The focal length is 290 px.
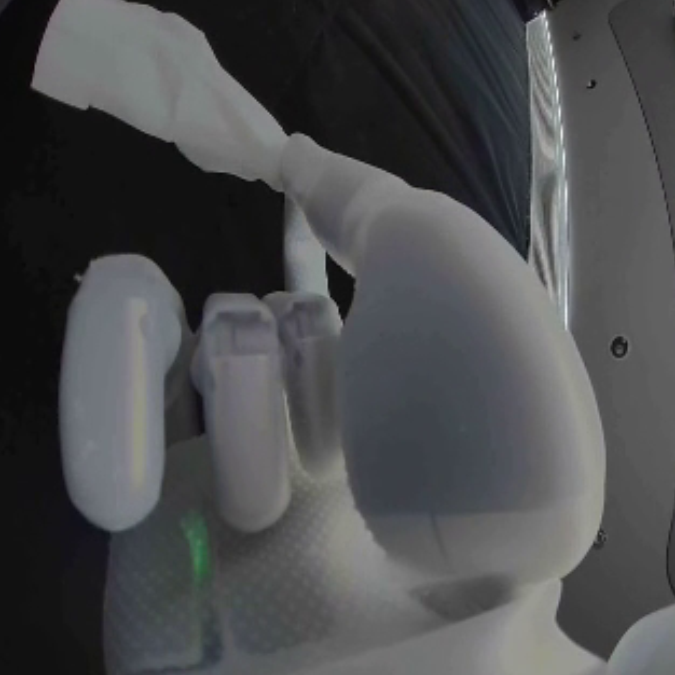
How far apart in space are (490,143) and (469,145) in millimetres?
227

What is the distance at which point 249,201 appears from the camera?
0.558 metres

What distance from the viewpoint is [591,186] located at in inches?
42.39

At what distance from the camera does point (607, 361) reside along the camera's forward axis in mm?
927

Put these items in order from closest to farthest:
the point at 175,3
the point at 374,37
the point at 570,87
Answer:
the point at 175,3 → the point at 374,37 → the point at 570,87

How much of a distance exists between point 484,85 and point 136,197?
5.034 ft

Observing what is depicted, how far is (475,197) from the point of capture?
105.1cm

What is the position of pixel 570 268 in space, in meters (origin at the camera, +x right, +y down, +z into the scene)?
(1.163, -0.227, 1.144)

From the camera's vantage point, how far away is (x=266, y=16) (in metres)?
0.524

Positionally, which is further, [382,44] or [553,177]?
[553,177]

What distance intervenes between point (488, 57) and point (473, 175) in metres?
0.743

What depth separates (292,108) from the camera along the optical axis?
1.942 feet

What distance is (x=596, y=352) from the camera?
3.199 feet

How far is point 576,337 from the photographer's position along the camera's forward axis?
106.4 cm

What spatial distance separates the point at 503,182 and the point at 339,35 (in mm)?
1001

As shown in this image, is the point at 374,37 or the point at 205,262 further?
the point at 374,37

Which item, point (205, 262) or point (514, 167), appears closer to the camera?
point (205, 262)

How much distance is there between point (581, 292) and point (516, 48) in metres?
1.501

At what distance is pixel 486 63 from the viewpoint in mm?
1120

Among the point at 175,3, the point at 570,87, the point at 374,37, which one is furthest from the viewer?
the point at 570,87

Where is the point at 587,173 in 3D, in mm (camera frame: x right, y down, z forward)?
(1373, -652, 1101)

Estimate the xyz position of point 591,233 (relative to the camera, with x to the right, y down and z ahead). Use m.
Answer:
(1.274, -0.355, 1.063)

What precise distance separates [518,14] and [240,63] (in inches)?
102.15
